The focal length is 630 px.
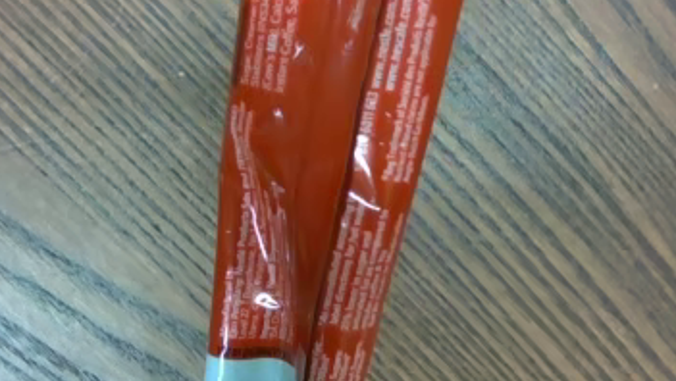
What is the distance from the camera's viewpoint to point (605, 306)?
15.4 centimetres

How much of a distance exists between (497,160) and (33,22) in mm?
109

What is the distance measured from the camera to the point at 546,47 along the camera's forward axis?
0.15 m

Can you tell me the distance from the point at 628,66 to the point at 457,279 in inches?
2.51

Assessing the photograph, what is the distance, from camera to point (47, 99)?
14.0 centimetres

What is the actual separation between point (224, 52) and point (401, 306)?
0.237ft

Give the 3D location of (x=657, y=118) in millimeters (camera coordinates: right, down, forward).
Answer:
(76, -17, 150)

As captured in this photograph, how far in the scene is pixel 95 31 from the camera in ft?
0.46

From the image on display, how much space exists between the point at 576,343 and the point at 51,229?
0.13m

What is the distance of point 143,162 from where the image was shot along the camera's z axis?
14.3cm

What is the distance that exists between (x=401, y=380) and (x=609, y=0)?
0.10 meters

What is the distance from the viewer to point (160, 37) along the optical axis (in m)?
0.14

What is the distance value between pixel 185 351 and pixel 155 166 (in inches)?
1.76

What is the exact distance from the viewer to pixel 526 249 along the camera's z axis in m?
0.15

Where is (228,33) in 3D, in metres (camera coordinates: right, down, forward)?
(-0.025, -0.035, 0.141)

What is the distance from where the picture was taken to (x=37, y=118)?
14.0 centimetres

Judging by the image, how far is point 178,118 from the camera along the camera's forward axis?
0.14 m

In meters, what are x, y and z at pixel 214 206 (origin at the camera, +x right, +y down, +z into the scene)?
(-0.029, 0.004, 0.145)
